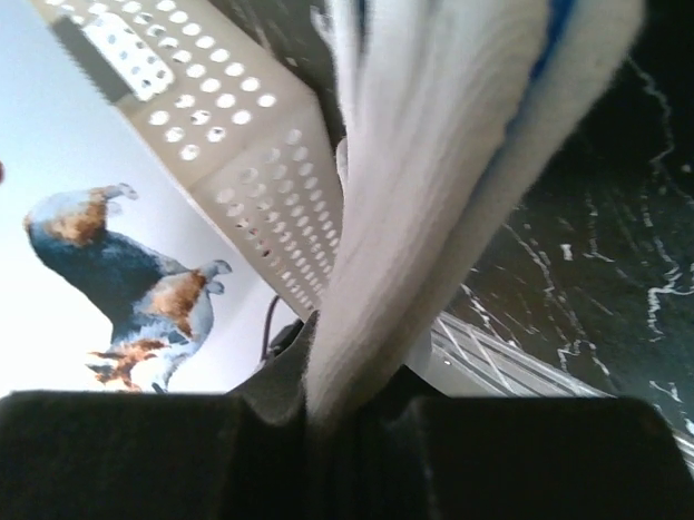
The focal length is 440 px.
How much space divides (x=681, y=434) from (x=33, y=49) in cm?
82.1

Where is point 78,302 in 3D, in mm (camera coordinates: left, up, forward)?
(426, -67, 687)

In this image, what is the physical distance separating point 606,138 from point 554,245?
0.054 meters

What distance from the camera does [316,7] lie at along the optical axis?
16.7 centimetres

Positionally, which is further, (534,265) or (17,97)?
(17,97)

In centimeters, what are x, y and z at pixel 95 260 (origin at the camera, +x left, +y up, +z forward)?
(39.9, 0.0, 68.7)

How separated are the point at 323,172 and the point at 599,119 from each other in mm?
187

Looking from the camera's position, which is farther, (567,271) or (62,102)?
(62,102)

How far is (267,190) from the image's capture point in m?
0.242

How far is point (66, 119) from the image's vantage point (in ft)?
2.118

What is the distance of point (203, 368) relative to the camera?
0.773 metres

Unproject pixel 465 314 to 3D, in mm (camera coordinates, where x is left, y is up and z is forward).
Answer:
(-77, -36, 285)

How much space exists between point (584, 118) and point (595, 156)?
0.011 meters

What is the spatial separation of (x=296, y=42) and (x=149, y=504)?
21.2 cm

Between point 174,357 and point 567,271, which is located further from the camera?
point 174,357

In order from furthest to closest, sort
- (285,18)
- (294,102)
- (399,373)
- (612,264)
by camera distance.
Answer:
(294,102) → (285,18) → (612,264) → (399,373)

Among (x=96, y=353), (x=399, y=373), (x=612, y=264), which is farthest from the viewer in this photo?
(x=96, y=353)

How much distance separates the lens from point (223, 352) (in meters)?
0.781

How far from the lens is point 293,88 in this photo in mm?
221

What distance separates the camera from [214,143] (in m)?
0.210

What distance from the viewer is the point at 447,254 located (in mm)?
82

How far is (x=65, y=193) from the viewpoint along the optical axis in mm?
659

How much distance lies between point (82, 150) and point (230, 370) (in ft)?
1.418
